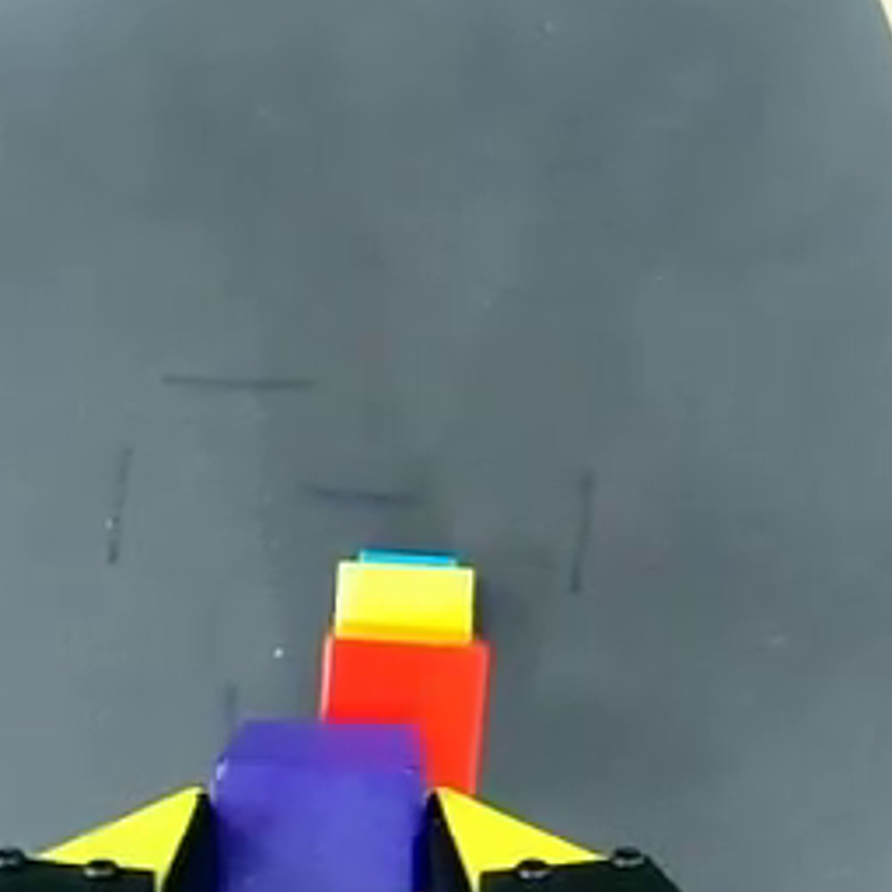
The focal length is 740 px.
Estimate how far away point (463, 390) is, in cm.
25.2
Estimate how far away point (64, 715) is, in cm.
25.5
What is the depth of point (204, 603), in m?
0.254
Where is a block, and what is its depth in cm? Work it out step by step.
Pixel: (379, 680)
Endpoints: (319, 711), (484, 716)
Span in pixels = sqrt((484 - 319)^2 + (716 - 711)^2) = 165 px
Actual span: about 3.0 cm
Distance = focal length * actual span / span in pixels = 740 * 3.0 / 165 = 13.5 cm
